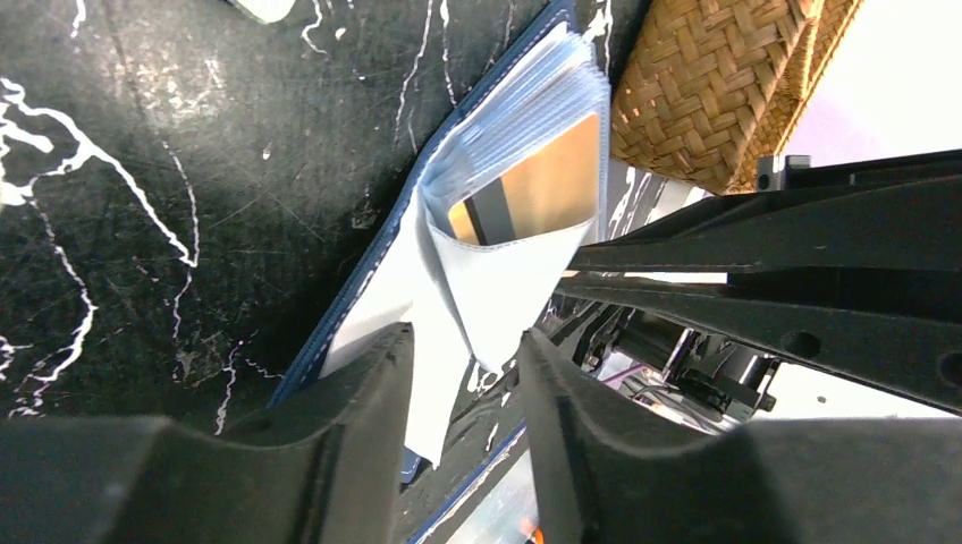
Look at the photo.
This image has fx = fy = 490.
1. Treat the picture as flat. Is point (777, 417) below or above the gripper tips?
below
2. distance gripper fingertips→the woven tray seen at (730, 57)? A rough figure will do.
6 in
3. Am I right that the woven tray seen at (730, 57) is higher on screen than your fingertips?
yes
